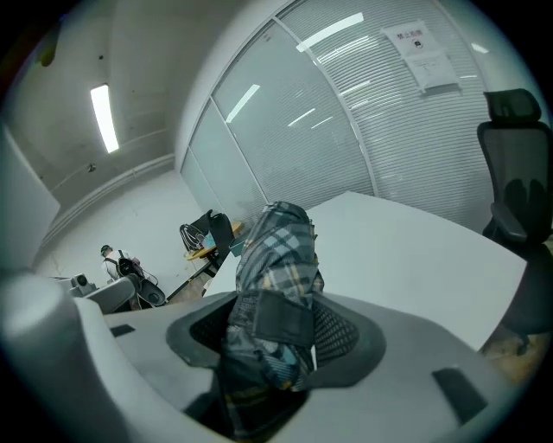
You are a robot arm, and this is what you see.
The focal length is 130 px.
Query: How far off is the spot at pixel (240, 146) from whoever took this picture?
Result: 1.249 metres
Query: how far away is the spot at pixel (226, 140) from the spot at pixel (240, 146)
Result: 0.229 metres
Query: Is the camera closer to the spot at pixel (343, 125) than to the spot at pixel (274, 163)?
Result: Yes
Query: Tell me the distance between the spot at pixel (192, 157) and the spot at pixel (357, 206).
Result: 2.426 metres
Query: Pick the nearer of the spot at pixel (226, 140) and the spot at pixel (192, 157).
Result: The spot at pixel (226, 140)
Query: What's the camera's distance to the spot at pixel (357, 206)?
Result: 0.609 metres
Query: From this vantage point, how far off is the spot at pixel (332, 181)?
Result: 0.965 metres
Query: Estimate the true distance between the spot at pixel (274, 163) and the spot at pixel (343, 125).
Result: 0.665 metres
